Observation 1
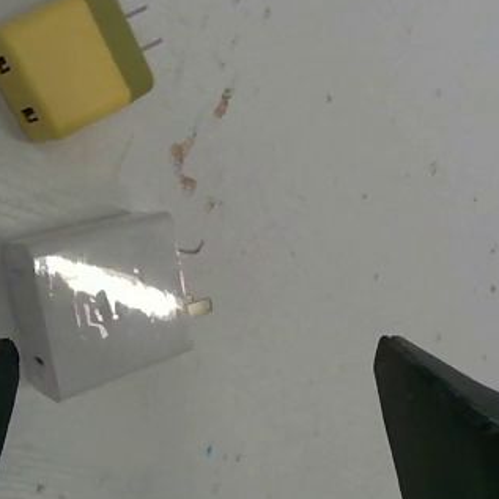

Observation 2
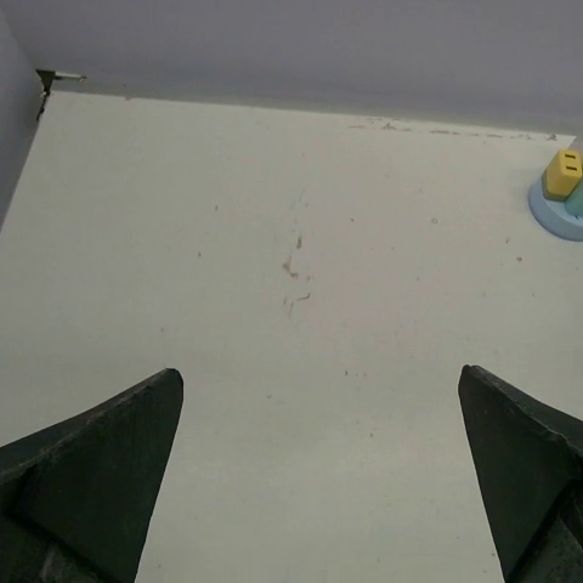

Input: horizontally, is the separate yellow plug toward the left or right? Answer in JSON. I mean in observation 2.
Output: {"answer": "right"}
